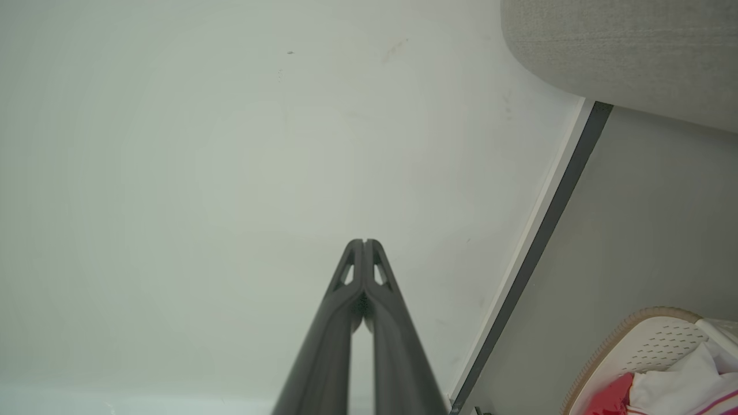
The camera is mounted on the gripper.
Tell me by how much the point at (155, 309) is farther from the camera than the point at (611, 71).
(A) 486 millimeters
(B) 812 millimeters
(A)
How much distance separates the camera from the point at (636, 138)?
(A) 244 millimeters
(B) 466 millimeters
(B)
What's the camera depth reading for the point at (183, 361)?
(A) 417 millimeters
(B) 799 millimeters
(B)
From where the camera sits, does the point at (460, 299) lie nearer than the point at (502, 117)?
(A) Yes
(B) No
(B)
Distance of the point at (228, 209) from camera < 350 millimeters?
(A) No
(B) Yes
(A)
